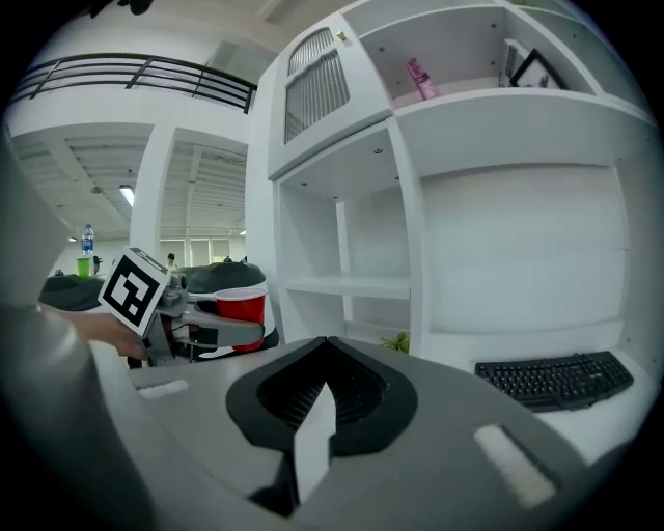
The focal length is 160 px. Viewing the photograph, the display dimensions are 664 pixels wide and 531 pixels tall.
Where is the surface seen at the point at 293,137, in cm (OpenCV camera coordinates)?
(-8.2, -27.1, 28.3)

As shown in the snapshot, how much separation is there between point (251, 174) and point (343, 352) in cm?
156.2

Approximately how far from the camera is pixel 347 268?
59.8cm

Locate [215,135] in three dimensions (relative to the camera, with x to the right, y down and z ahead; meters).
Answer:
(-1.119, -1.230, 1.059)

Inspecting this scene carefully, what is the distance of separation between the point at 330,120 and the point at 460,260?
0.445 m

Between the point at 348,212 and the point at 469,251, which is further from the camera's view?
the point at 348,212

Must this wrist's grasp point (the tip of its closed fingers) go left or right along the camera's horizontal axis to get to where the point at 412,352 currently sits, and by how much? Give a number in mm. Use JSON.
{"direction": "right", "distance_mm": 116}

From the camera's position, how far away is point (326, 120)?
0.223 meters

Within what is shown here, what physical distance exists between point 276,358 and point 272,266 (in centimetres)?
98.7

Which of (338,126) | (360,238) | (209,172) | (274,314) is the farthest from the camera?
(209,172)

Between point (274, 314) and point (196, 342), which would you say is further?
point (274, 314)

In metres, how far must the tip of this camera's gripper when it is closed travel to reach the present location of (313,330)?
0.320

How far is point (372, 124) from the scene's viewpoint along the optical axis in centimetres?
18.9

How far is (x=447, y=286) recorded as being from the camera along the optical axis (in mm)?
379

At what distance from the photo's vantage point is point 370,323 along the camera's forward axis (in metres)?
0.550

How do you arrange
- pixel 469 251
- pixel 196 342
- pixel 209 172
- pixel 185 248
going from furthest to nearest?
pixel 185 248 → pixel 209 172 → pixel 469 251 → pixel 196 342

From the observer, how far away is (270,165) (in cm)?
32.7

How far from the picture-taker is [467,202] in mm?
324

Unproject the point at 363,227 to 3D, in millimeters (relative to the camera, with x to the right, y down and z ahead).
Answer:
(115, -122, 539)

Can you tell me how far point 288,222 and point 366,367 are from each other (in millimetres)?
336

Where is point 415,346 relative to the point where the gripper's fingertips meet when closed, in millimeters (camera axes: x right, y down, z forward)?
(119, 59, 72)

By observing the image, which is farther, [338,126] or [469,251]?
[469,251]

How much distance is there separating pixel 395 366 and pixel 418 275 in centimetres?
13.6

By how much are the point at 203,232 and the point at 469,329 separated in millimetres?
5223

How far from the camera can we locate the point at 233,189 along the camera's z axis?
2.462 meters

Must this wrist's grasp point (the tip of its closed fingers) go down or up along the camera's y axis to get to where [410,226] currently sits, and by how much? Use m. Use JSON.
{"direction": "up", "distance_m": 0.096}

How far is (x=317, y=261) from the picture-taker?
420 millimetres
